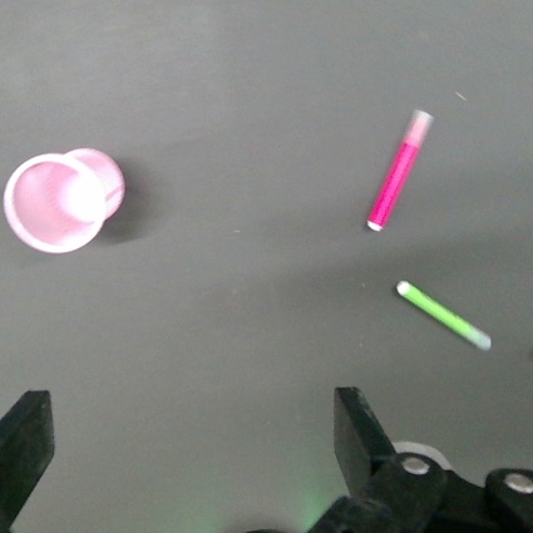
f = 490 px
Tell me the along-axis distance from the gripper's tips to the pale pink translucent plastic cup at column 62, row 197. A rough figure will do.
Roughly 38 cm.
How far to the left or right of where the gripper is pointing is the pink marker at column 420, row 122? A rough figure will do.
Looks like 22 cm right.
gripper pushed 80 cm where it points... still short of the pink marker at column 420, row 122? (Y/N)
N
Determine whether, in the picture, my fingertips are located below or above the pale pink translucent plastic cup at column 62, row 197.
In the picture, the fingertips are below the pale pink translucent plastic cup at column 62, row 197.
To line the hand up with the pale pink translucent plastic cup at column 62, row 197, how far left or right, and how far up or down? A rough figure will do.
Move 17 cm left and 7 cm up to align with the pale pink translucent plastic cup at column 62, row 197.
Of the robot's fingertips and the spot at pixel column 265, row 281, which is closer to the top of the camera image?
The spot at pixel column 265, row 281 is nearer the top of the camera image than the robot's fingertips.
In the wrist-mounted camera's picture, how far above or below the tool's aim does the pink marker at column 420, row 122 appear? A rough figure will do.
It's 15 cm up.
